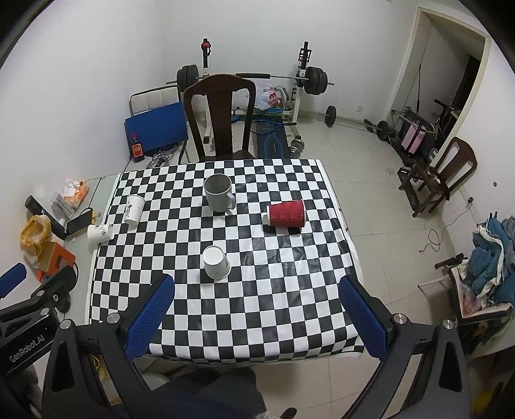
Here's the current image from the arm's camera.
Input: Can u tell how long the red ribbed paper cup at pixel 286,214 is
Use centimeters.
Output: 11.2 cm.
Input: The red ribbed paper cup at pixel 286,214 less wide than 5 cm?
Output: No.
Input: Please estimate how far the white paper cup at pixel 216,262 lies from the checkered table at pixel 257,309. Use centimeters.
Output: 17.5 cm.
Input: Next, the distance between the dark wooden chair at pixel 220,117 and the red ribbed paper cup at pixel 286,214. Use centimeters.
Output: 85.4 cm.
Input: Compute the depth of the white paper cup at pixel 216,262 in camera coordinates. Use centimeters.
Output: 47.4 cm.
